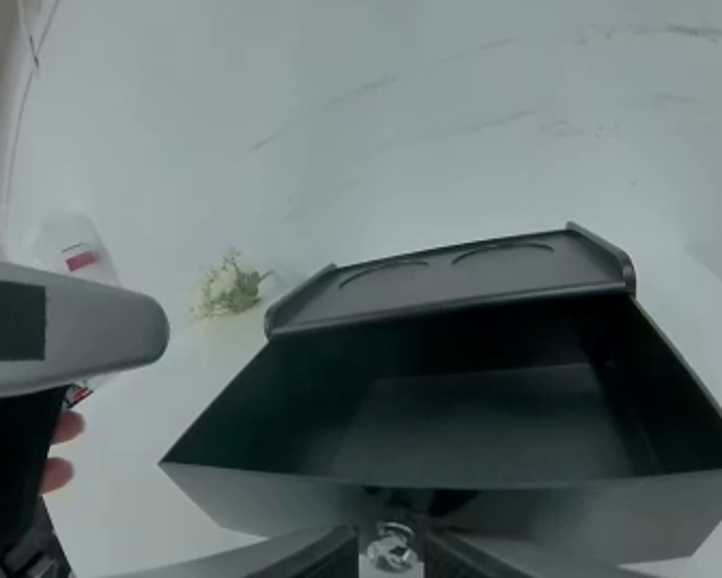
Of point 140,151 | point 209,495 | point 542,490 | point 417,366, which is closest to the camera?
point 542,490

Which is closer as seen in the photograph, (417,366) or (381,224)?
(417,366)

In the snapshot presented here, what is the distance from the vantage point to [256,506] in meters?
0.116

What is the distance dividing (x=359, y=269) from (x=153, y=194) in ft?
2.899

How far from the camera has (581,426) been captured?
0.135 meters

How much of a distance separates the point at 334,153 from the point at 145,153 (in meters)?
0.643

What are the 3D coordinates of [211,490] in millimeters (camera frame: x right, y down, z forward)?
(-70, 87, 121)

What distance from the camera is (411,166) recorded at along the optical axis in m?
0.514

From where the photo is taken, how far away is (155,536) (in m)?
0.203

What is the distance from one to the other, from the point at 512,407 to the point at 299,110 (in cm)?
59.6

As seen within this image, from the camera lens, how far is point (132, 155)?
885mm

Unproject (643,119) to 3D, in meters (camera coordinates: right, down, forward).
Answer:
(0.346, -0.240, 0.324)

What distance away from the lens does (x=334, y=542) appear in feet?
0.244

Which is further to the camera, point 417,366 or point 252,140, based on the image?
point 252,140

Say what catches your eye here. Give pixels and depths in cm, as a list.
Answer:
- small silver knob (390,559): 8.3 cm

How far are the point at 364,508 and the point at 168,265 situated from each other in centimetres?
110.1

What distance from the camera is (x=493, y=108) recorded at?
0.424m

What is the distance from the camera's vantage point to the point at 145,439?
0.331 m
